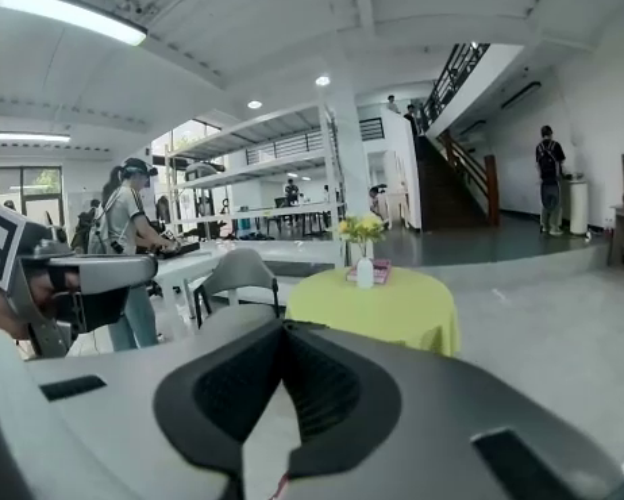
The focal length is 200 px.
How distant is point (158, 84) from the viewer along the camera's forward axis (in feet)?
5.430

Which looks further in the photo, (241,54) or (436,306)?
(241,54)

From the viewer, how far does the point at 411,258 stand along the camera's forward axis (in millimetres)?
2404

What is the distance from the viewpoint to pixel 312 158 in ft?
5.081

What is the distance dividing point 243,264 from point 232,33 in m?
2.279

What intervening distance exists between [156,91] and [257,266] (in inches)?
113.28

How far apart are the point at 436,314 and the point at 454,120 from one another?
5212 millimetres

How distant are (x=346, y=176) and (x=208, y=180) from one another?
4.616ft

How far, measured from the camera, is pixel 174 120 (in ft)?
8.119

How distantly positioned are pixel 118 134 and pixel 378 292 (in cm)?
503.4

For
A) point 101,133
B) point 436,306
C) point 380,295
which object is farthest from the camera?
point 101,133

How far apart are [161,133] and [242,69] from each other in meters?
2.065

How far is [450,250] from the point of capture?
7.976 feet

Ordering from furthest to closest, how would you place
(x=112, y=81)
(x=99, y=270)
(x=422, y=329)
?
1. (x=112, y=81)
2. (x=422, y=329)
3. (x=99, y=270)

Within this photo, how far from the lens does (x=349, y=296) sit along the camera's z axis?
0.795 m

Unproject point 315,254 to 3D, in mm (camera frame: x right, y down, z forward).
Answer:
(30, 41, 1762)

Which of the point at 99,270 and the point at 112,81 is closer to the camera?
the point at 99,270

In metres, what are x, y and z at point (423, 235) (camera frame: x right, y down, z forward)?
(1.914, -0.199, 3.352)

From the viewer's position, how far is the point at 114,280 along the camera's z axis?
14.2 centimetres

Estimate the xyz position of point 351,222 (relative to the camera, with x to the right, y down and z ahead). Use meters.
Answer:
(0.160, -0.108, 0.810)

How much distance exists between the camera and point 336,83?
1644mm

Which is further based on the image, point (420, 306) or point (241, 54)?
point (241, 54)

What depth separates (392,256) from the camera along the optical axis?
2.612m
